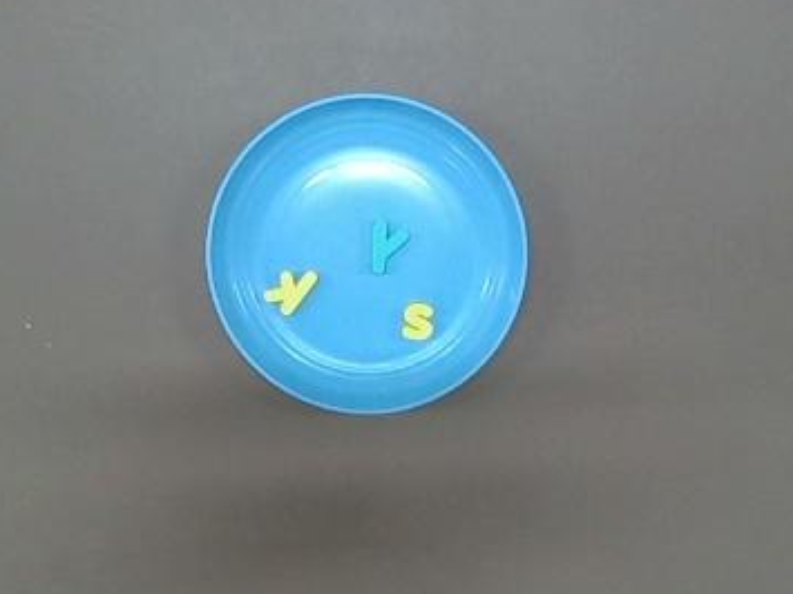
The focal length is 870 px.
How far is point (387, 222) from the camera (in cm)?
54.9
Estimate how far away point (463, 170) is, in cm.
53.9
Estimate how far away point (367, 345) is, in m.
0.56
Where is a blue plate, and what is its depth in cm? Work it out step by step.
Location: (349, 195)
Endpoints: (206, 254), (528, 254)
Size in pixels = 528 - 206 = 322 px
Physical size: about 19.9 cm
Depth = focal length * physical size / size in pixels = 870 * 19.9 / 322 = 53.8 cm
